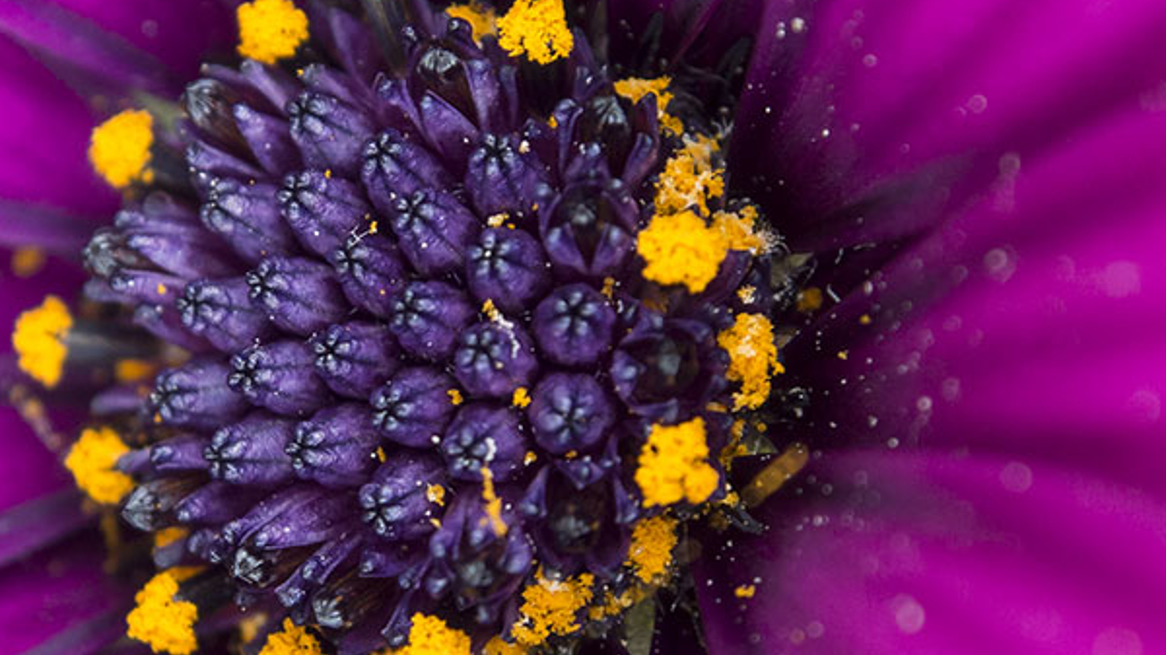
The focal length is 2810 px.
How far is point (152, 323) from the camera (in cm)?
4.7
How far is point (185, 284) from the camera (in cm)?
4.7
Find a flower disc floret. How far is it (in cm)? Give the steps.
Location: (418, 346)
Opposite edges: (232, 642), (589, 49)
Span in pixels = sqrt((589 - 232)**2 + (642 - 49)**2) = 692 px
Real span ~ 1.1 cm
Distance = focal length * real span / span in pixels = 2810 * 1.1 / 692 = 4.5 cm
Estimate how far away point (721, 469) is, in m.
0.042
